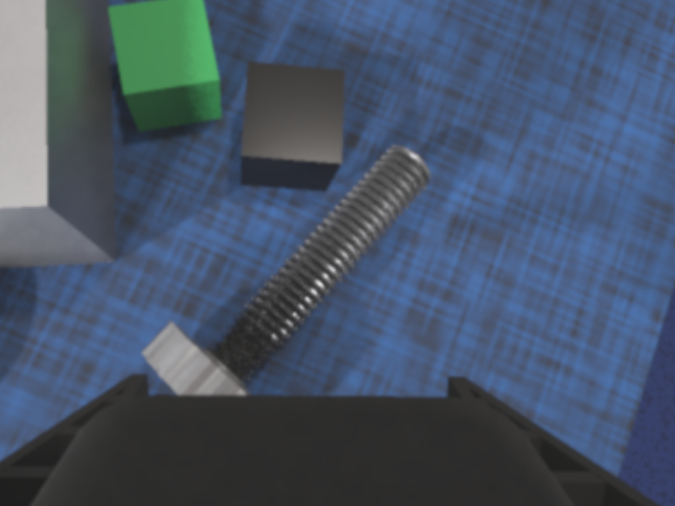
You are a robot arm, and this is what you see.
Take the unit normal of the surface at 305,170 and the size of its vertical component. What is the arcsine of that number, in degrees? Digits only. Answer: 0
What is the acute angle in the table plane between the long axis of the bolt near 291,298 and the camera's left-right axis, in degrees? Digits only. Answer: 49
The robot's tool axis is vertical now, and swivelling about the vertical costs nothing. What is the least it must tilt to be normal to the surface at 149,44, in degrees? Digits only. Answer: 0
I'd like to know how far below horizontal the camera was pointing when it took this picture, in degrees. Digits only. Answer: 76
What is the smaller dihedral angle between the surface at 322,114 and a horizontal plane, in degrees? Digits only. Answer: 0
